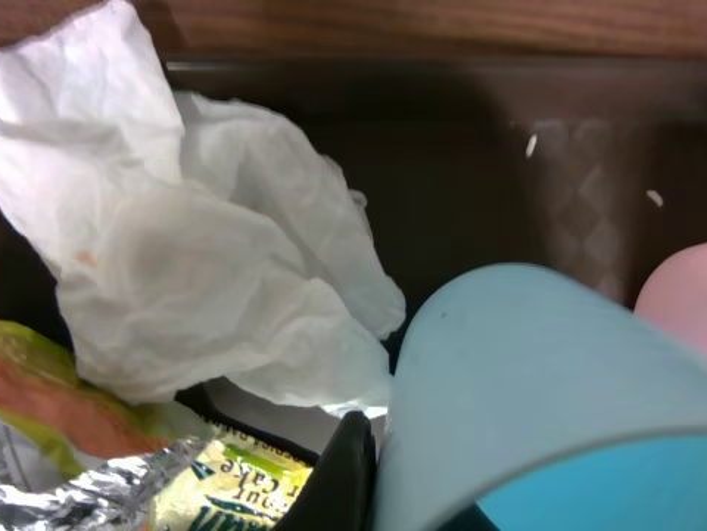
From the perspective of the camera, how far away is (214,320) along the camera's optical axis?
4.24 inches

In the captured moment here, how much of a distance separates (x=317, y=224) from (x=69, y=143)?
0.177ft

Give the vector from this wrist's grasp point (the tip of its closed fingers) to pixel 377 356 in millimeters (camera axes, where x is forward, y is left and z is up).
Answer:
(30, -1, 10)

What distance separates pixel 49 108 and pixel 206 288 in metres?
0.048

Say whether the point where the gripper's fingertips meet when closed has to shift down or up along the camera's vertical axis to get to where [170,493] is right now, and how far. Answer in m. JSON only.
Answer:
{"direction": "down", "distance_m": 0.022}

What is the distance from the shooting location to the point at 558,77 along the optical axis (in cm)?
14.6

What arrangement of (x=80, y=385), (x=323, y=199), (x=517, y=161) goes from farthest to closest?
(x=517, y=161) > (x=323, y=199) > (x=80, y=385)

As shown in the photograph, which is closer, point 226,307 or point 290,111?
point 226,307

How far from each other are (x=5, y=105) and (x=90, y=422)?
6.4 centimetres

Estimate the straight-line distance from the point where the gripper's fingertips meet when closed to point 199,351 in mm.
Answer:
43

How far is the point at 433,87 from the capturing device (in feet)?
0.455

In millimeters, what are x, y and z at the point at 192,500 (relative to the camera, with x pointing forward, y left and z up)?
(122, 40, -59)

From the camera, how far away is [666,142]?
0.497 feet

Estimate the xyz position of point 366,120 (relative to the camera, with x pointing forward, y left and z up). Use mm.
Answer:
(137, -4, 41)

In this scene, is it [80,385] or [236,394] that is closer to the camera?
[80,385]

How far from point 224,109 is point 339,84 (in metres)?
0.036

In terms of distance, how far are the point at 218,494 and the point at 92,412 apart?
47 mm

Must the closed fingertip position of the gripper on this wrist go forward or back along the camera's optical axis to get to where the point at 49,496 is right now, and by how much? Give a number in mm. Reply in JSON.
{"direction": "back", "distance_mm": 21}

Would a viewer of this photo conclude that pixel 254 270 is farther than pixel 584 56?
No

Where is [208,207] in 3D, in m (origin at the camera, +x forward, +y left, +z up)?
(0.107, 0.032, 0.013)

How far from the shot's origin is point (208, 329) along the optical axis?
107 mm

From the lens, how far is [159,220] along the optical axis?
0.104m

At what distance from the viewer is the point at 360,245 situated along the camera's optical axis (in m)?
0.122

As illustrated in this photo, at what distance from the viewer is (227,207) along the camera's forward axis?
108 mm

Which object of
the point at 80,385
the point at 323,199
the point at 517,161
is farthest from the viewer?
the point at 517,161

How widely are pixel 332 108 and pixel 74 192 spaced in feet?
0.223

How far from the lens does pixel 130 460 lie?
0.295ft
